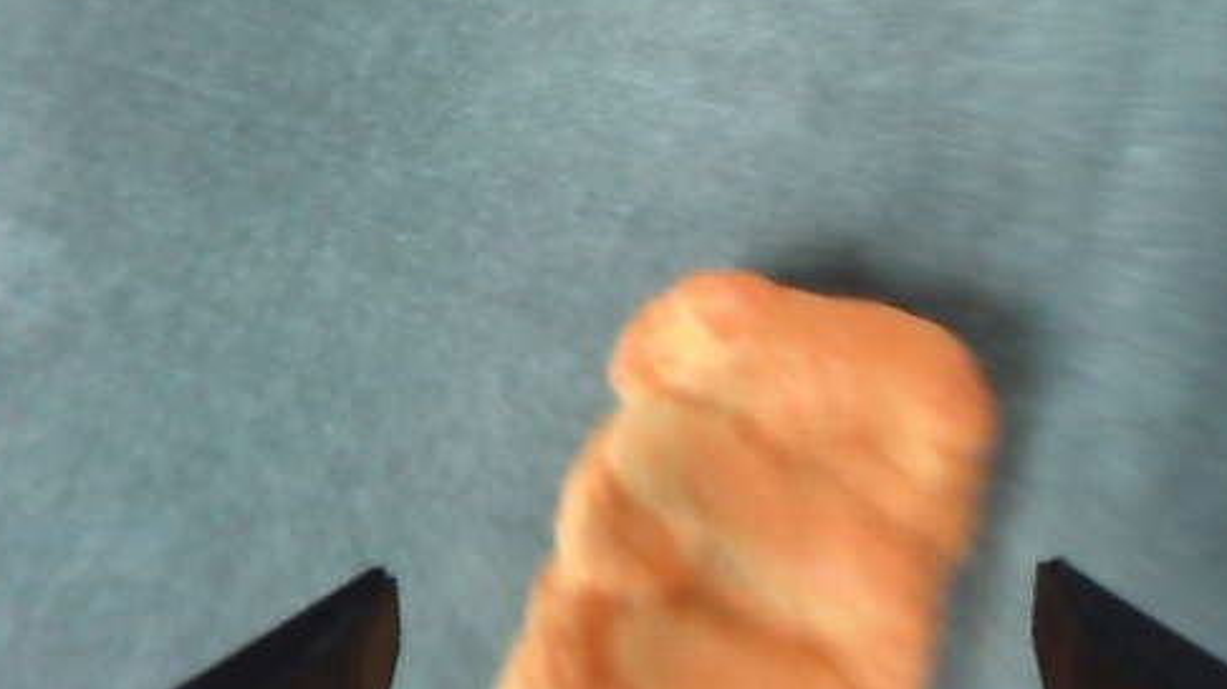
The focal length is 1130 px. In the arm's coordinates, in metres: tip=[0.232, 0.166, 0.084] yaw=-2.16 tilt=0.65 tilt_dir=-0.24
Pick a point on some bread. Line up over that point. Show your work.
Bread: at (733, 599)
Where the gripper would land: (773, 603)
Gap right in the image ~ -0.006 m
Gap up in the image ~ 0.001 m
Image right, in the arm's axes = (cos(yaw), sin(yaw)) = (cos(-2.16), sin(-2.16)) = (-0.556, -0.831)
Image up, in the arm's axes = (-sin(yaw), cos(yaw)) = (0.831, -0.556)
Move = gap right * image right + gap up * image up = -0.006 * (-0.556, -0.831) + 0.001 * (0.831, -0.556) = (0.004, 0.004) m
New position = tip + move = (0.232, 0.166) + (0.004, 0.004) = (0.236, 0.170) m
Length of the move = sqrt(0.004**2 + 0.004**2) = 0.006 m
Lined up before moving (within 0.02 m)? 0.006 < 0.02, so yes
